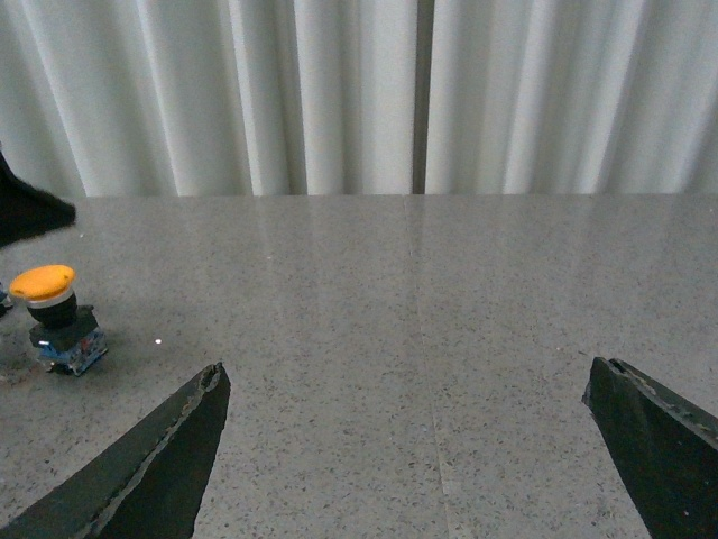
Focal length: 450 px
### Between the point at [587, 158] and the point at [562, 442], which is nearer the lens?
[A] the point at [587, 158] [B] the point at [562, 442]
[B]

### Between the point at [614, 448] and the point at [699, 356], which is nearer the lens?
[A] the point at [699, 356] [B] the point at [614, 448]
[B]

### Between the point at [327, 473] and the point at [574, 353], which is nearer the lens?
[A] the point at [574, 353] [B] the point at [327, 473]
[B]

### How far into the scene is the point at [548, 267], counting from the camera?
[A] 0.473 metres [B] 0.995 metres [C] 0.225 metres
[A]

